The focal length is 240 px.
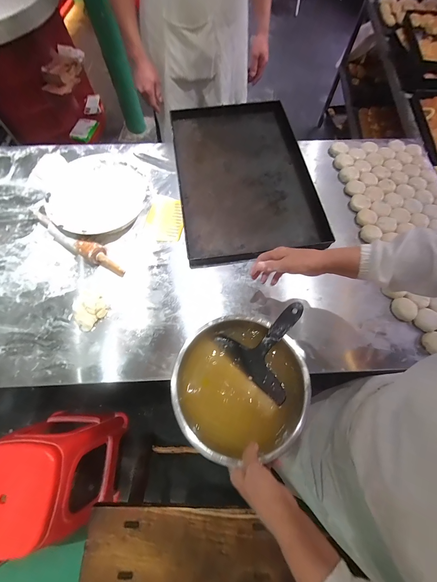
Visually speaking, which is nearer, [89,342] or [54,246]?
[89,342]

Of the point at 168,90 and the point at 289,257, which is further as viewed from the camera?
the point at 168,90

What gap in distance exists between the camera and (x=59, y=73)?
60.84 inches

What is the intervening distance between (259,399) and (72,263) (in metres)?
0.614

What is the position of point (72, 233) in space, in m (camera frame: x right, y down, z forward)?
(-0.384, -0.150, 0.637)

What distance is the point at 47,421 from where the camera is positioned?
1.082 metres

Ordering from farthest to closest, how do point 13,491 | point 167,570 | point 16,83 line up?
point 16,83
point 13,491
point 167,570

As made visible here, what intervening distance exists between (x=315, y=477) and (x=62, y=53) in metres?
2.670

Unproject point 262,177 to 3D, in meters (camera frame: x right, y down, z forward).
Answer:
(0.148, -0.378, 0.806)

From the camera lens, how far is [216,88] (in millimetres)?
932

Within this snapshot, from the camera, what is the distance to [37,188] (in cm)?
78.4

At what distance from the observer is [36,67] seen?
147.5 centimetres

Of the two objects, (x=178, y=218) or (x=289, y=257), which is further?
(x=178, y=218)

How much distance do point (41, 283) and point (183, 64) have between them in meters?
0.878

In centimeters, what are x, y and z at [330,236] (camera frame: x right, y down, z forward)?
(33.4, -16.3, 72.1)

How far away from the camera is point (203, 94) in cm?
94.6

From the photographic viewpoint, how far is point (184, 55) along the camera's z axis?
0.829 meters

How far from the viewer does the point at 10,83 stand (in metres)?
1.356

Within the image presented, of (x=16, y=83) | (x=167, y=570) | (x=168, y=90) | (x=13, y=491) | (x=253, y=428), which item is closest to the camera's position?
(x=253, y=428)

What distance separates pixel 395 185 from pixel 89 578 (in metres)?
1.370

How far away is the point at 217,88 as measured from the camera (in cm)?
93.3

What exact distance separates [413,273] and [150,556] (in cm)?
85.8

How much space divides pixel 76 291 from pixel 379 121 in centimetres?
176.1
